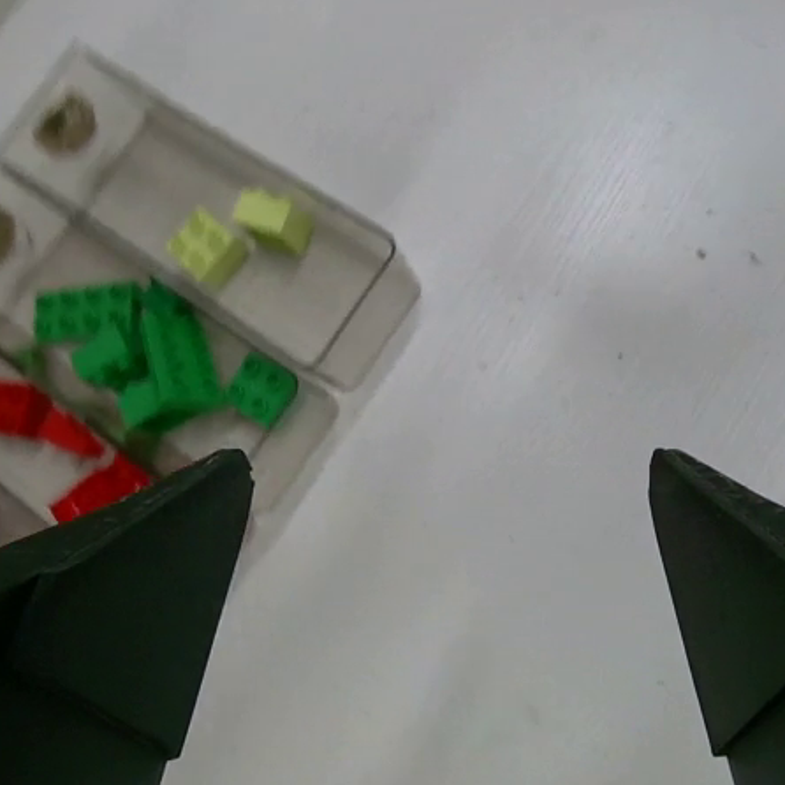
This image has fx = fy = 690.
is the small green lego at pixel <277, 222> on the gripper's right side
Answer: No.
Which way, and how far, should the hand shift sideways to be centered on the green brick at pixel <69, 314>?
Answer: Left by 23.2 cm.
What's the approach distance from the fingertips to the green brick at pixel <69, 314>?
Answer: 20.9 cm.
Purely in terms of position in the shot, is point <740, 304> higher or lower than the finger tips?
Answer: Higher.
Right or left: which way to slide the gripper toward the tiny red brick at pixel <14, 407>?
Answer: Left.
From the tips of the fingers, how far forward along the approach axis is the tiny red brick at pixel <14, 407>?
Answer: 15.7 cm.
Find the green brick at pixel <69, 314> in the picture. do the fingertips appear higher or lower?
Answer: Lower.
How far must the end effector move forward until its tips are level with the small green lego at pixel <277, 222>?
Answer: 22.5 cm.
